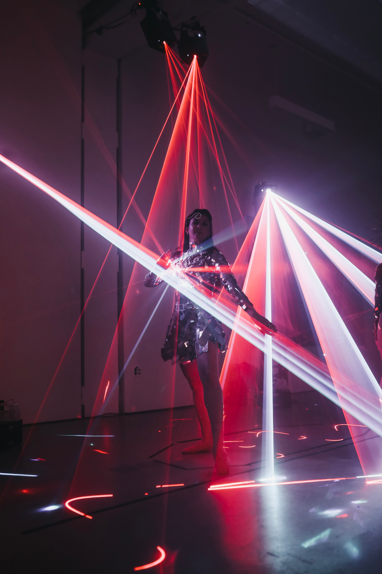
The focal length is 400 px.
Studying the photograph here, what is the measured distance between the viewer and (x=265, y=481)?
176 centimetres

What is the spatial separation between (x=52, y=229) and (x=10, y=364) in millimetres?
1155

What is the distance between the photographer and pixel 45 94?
3477 millimetres

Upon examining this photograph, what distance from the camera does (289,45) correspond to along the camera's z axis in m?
5.06

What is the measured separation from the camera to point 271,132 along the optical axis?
5.46m

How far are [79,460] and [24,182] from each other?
7.40ft

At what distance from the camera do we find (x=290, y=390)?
4.02 m

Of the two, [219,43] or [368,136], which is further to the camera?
[368,136]

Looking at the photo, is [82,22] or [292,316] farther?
[292,316]

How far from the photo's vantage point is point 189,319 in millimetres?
2090

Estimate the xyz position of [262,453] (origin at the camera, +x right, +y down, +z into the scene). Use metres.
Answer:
(0.40, 0.91, 2.22)

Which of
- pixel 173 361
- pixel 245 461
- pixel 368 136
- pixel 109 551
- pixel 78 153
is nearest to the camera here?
pixel 109 551

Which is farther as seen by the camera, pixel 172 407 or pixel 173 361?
pixel 172 407

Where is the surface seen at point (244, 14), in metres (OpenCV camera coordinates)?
(0.58, -2.96, 4.41)

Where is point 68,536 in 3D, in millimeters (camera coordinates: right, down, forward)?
(-383, 780, 1268)

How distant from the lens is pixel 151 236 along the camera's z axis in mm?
4012

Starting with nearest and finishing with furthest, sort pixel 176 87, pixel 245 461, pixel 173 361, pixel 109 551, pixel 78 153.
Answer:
pixel 109 551
pixel 245 461
pixel 173 361
pixel 78 153
pixel 176 87

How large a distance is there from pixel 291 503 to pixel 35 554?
2.95 ft

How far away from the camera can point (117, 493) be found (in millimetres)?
1632

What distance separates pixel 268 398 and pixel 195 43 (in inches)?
130

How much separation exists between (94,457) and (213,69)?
14.6 ft

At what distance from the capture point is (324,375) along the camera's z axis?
4871 millimetres

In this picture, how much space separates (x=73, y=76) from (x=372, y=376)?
466 centimetres
